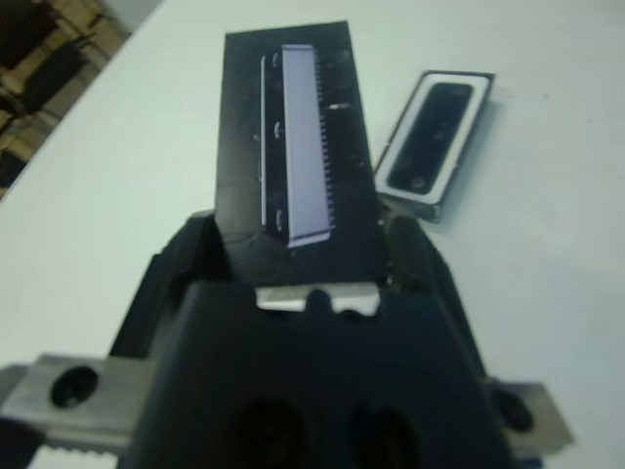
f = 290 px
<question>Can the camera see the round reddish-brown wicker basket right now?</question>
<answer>No</answer>
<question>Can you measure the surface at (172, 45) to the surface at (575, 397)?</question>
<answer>57.3 cm or so.</answer>
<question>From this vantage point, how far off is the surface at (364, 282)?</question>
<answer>About 8.7 cm.</answer>
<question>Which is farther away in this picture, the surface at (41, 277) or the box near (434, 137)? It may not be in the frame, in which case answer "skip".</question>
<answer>The surface at (41, 277) lies farther out.</answer>
